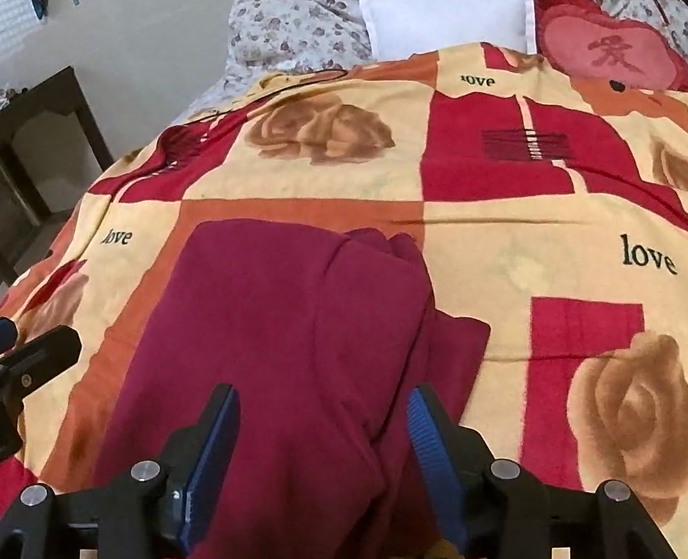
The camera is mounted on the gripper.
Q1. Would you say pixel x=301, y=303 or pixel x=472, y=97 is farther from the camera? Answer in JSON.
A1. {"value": "pixel x=472, y=97"}

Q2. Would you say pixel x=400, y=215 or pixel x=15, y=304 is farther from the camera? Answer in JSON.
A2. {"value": "pixel x=15, y=304"}

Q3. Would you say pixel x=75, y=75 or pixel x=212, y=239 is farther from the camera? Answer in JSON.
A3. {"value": "pixel x=75, y=75"}

